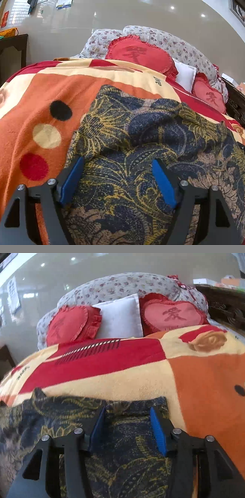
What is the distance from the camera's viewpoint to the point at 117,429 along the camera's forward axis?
0.323 feet

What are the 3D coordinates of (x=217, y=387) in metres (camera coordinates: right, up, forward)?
(0.125, -0.015, 0.115)

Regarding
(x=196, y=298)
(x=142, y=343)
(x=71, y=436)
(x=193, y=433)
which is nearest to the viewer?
(x=71, y=436)

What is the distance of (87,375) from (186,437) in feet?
0.50

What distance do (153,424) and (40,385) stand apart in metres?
0.21

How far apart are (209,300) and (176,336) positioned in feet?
2.84

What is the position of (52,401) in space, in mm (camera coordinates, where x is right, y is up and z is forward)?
(-88, -31, 123)

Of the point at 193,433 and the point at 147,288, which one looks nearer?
the point at 193,433

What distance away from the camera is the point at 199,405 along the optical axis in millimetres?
105

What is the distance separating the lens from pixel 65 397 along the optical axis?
0.13m

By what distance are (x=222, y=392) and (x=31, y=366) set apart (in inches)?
17.08

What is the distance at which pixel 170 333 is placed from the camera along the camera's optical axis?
0.35m

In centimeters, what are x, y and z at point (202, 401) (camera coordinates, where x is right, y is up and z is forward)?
(9.1, -2.9, 10.7)

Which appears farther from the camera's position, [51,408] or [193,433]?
[51,408]

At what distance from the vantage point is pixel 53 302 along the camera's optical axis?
0.79m

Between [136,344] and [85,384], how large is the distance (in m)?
0.13

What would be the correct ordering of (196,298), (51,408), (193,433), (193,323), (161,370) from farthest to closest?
(196,298) → (193,323) → (161,370) → (51,408) → (193,433)

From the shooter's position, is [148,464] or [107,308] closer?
[148,464]

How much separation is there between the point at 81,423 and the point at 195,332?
37.0 centimetres

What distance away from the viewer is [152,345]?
0.22 m

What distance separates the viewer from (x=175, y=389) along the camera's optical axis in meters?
0.12

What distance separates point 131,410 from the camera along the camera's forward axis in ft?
0.37

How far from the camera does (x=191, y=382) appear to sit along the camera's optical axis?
0.413 feet
